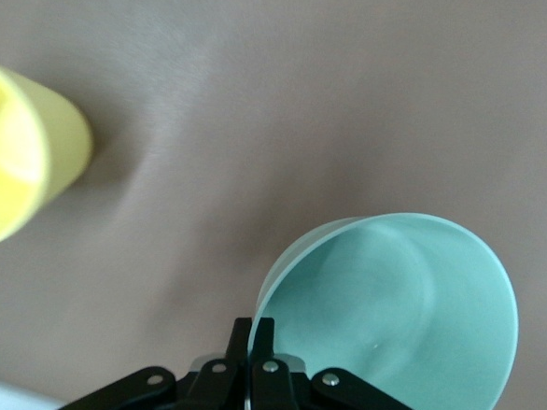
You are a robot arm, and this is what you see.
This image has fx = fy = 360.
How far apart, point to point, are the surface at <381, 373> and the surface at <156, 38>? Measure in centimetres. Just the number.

21.6

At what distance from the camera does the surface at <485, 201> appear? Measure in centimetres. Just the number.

24.4

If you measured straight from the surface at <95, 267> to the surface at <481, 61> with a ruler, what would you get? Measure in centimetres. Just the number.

26.6

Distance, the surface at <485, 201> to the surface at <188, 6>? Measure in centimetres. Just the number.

22.2

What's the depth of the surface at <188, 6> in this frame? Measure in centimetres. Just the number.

18.9

